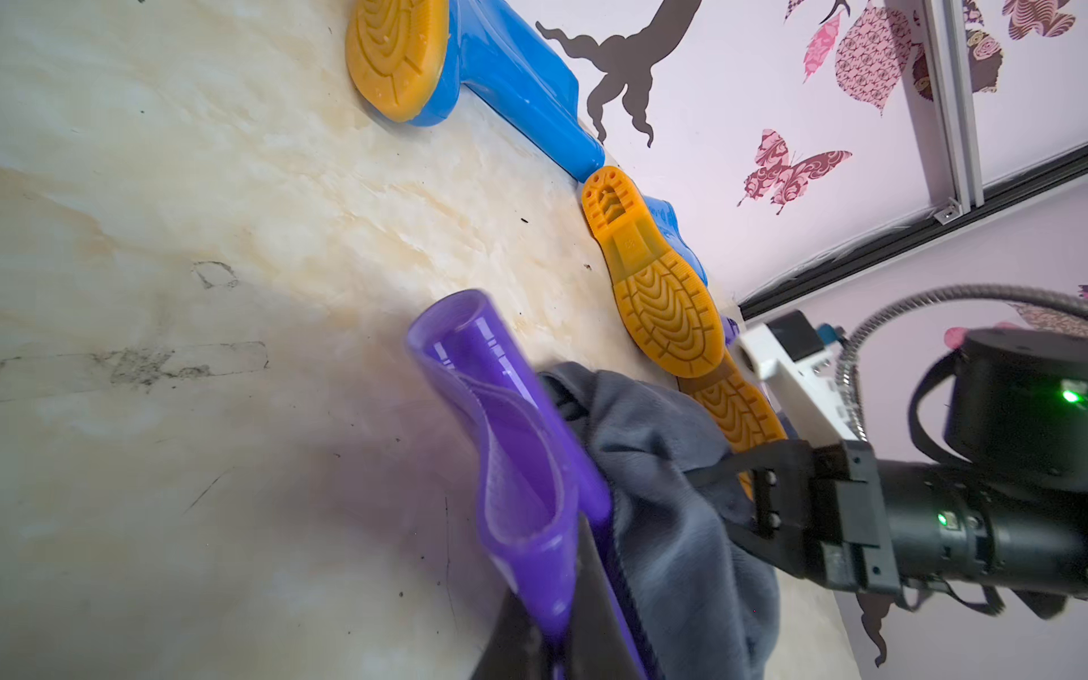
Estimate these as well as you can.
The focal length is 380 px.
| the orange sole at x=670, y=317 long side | 9.2 inches |
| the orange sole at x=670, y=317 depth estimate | 15.1 inches |
